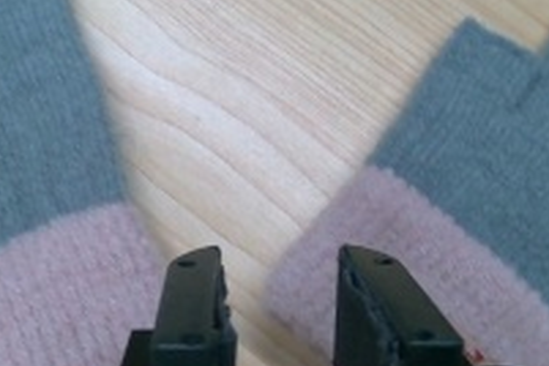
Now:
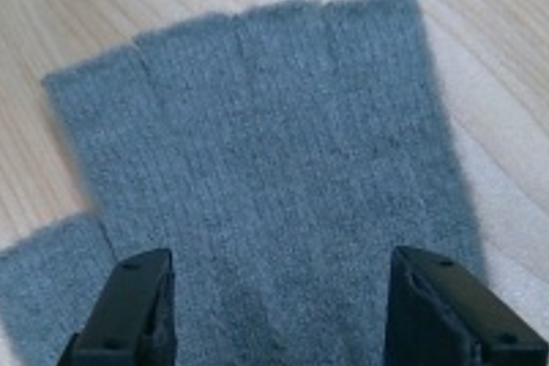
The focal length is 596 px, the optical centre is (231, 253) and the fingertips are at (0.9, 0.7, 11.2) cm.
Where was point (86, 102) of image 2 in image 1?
out of view
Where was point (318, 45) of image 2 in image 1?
out of view
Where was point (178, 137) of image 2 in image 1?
out of view
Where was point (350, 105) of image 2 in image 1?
[6, 22]
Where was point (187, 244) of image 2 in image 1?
out of view
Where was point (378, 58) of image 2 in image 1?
out of view
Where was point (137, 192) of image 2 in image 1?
out of view
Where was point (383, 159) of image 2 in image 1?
[31, 55]
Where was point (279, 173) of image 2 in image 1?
out of view
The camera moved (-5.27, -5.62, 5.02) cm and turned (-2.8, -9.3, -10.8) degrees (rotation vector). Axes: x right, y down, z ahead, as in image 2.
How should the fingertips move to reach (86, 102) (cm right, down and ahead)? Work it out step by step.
Match in image 1: out of view, so can't triangulate
Estimated depth: about 14.4 cm
Right of the camera = (x - centre x) * depth / focal length = (86 - 231) * 14.4 / 596 = -3.5 cm
Down from the camera = (y - centre y) * depth / focal length = (102 - 253) * 14.4 / 596 = -3.6 cm
Offset = (right, down, depth) - fingertips = (-3.5, -3.6, 14.4) - (0.9, 0.7, 11.2) = (-4.4, -4.3, 3.2) cm
Would closing now pinch that exact spot? no
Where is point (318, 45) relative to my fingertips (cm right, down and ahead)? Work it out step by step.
Match in image 1: out of view, so can't triangulate
Estimated depth: about 14.5 cm
Right of the camera = (x - centre x) * depth / focal length = (318 - 231) * 14.5 / 596 = 2.1 cm
Down from the camera = (y - centre y) * depth / focal length = (45 - 253) * 14.5 / 596 = -5.1 cm
Offset = (right, down, depth) - fingertips = (2.1, -5.1, 14.5) - (0.9, 0.7, 11.2) = (1.2, -5.8, 3.3) cm
Would closing now pinch that exact spot? no
